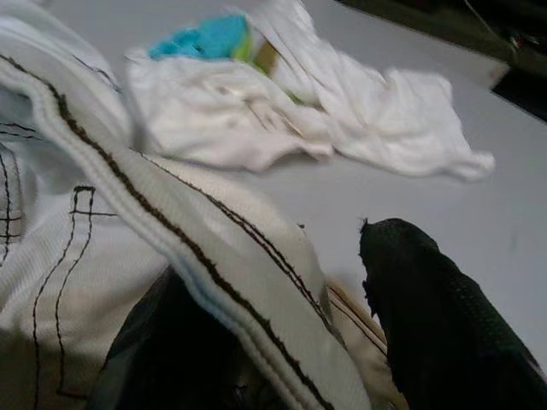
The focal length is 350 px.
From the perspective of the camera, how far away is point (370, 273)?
0.290ft

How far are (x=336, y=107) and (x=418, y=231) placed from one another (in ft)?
0.685

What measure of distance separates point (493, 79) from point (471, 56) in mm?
116

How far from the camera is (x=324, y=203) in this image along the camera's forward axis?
0.832 ft

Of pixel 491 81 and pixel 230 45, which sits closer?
pixel 230 45

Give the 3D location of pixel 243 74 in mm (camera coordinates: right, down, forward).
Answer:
(-20, -102, 271)

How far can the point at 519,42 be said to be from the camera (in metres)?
1.010

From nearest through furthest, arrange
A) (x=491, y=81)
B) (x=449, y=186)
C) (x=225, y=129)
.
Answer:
1. (x=225, y=129)
2. (x=449, y=186)
3. (x=491, y=81)

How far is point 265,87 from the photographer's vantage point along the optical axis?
0.268 m

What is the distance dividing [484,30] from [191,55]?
1066mm

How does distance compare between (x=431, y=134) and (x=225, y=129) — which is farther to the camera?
(x=431, y=134)

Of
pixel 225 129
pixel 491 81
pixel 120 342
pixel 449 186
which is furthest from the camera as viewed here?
pixel 491 81

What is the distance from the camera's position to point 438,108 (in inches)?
14.19

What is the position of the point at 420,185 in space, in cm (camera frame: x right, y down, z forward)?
(13.2, -1.6, 29.8)

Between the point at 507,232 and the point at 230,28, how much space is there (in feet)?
0.973

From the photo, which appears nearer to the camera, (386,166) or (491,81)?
(386,166)

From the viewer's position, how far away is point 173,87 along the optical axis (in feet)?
0.869

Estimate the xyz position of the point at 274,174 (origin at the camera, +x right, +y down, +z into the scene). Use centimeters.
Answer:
(0.5, -2.2, 26.0)

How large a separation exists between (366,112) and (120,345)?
27.7 cm

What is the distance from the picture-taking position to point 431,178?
308mm

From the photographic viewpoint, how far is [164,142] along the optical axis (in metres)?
0.237

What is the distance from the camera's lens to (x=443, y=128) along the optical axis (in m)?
0.346

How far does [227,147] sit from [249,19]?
0.476 ft
